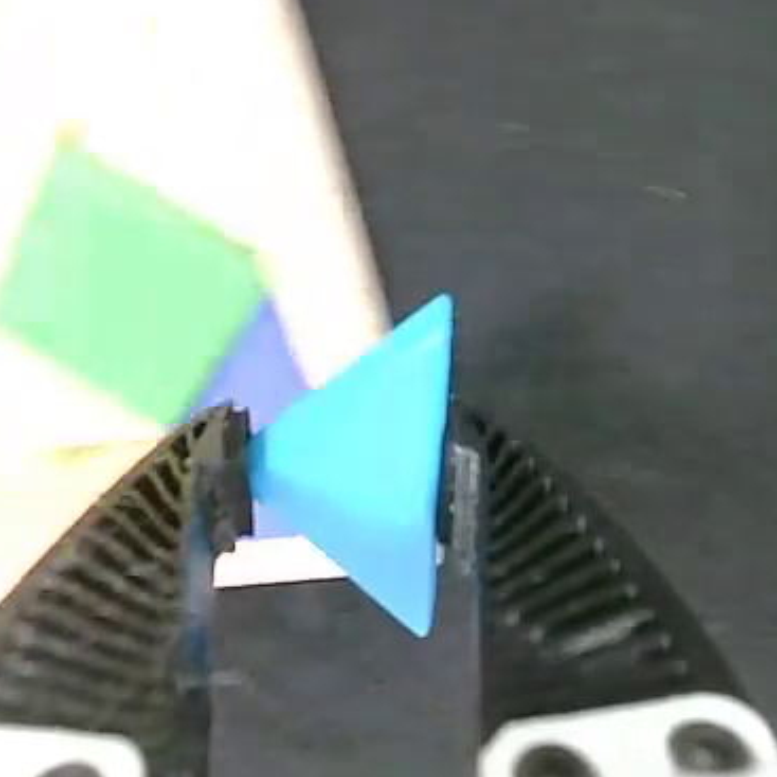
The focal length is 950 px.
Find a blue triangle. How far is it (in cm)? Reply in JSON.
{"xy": [363, 473], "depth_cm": 12.1}
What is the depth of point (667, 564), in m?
0.175
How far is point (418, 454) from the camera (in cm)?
11.8
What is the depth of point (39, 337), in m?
0.156
